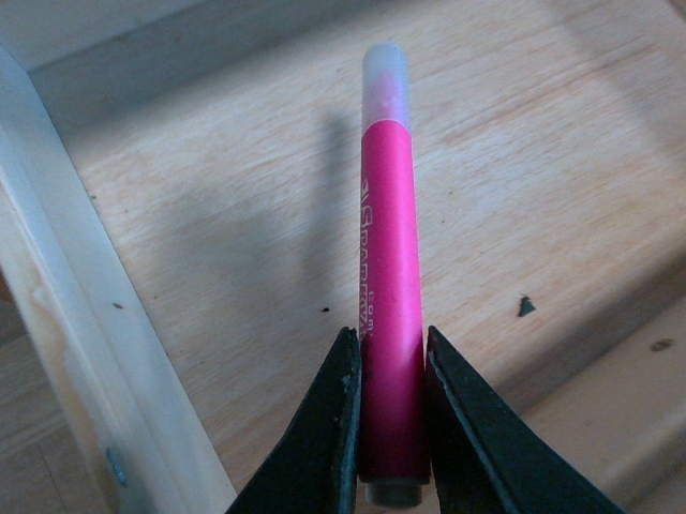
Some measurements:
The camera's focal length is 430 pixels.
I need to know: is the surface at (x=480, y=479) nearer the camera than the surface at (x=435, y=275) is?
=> Yes.
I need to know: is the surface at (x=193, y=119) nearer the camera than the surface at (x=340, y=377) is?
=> No.
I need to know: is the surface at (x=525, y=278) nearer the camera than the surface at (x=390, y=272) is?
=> No.
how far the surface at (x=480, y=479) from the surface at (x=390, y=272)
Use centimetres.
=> 5 cm.
